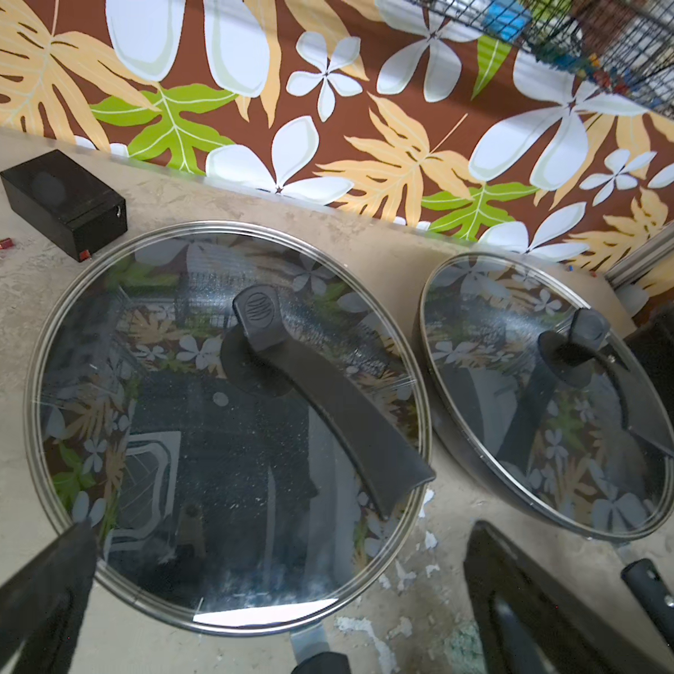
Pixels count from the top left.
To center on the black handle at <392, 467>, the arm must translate right.
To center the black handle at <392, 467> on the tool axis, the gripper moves 54 mm to the right and 55 mm down.
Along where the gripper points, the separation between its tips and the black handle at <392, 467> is 79 mm.
